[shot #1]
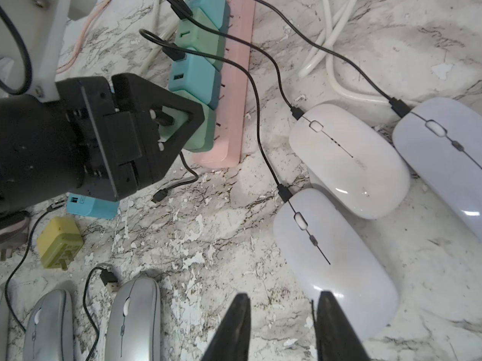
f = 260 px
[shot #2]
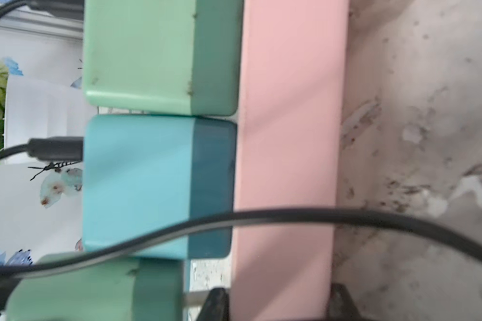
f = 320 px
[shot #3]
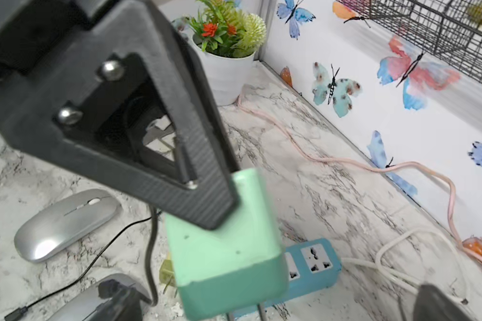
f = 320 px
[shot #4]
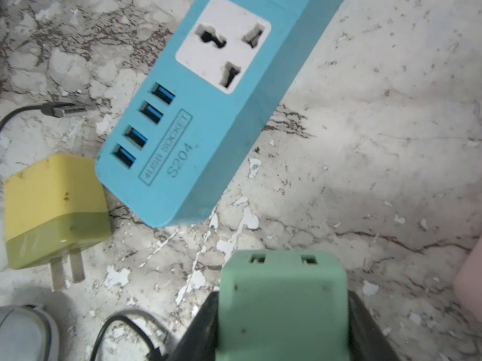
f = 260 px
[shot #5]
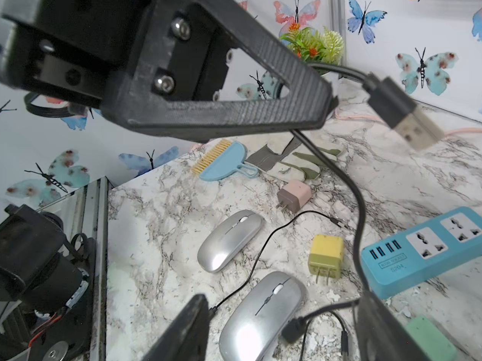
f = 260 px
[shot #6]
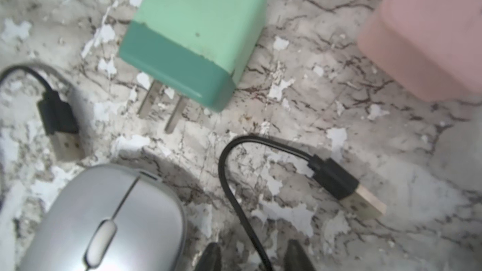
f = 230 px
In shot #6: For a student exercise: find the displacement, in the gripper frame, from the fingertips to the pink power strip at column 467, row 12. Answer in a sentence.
Travel 7.1 centimeters to the right, 8.6 centimeters up and 2.0 centimeters forward.
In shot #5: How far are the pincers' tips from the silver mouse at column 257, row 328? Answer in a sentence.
The silver mouse at column 257, row 328 is 22.5 centimeters away.
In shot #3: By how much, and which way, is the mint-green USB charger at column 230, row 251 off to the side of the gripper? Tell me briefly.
Close to 1.4 centimeters to the left.
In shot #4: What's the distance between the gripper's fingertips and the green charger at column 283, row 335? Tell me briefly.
2.2 centimeters in a straight line.
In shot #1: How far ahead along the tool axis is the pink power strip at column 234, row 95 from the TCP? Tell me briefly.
Roughly 19.9 centimeters ahead of the tips.
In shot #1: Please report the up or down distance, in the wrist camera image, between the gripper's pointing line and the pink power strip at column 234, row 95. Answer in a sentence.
Move 3.0 centimeters up.
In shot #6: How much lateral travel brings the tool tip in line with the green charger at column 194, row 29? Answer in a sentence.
My estimate is 1.9 centimeters to the left.
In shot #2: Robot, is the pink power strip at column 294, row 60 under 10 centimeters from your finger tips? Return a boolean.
True
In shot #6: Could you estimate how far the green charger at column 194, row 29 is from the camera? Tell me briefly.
Looks like 8.1 centimeters.
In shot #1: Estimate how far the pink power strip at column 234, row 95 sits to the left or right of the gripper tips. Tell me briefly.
Looks like 4.5 centimeters to the left.
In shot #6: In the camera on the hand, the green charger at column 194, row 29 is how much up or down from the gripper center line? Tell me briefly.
Target offset 8.0 centimeters up.
